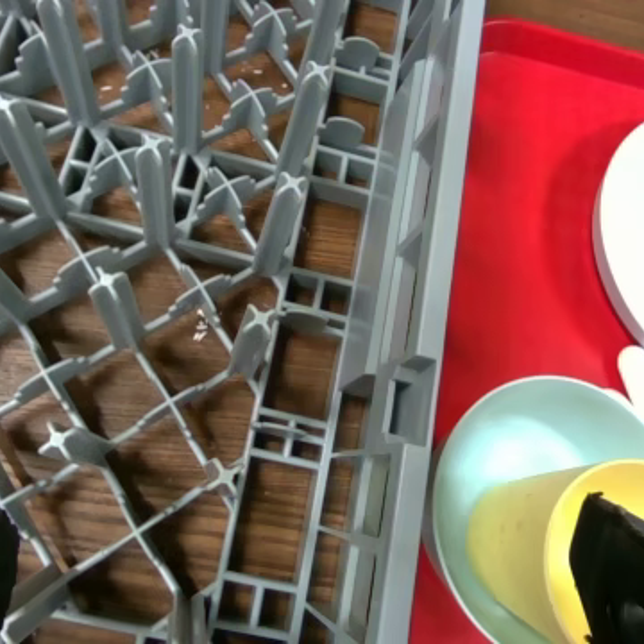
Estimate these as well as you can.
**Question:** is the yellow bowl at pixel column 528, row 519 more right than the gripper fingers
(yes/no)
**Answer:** Yes.

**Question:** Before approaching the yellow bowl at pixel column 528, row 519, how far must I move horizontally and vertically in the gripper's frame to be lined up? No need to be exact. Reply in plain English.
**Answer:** The in-plane displacement from the gripper axis to the yellow bowl at pixel column 528, row 519 amounts to 9 centimetres right and 9 centimetres down.

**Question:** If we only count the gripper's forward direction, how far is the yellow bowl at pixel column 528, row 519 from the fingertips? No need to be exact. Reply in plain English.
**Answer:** Moving straight along its axis, the tool tip reaches the level of the yellow bowl at pixel column 528, row 519 after 9 centimetres.

